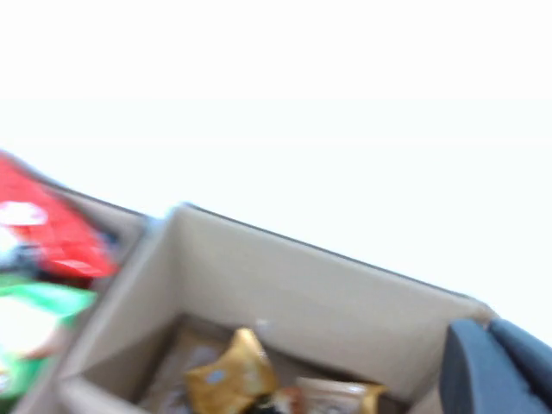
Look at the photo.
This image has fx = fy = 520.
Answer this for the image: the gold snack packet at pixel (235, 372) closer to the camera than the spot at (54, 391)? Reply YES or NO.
NO
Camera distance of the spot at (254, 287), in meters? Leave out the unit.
0.475
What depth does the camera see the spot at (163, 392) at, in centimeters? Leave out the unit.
49.4
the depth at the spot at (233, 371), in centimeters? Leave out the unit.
48.3
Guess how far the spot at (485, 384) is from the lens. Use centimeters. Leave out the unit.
8.8
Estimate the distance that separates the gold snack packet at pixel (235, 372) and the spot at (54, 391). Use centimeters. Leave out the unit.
16.9
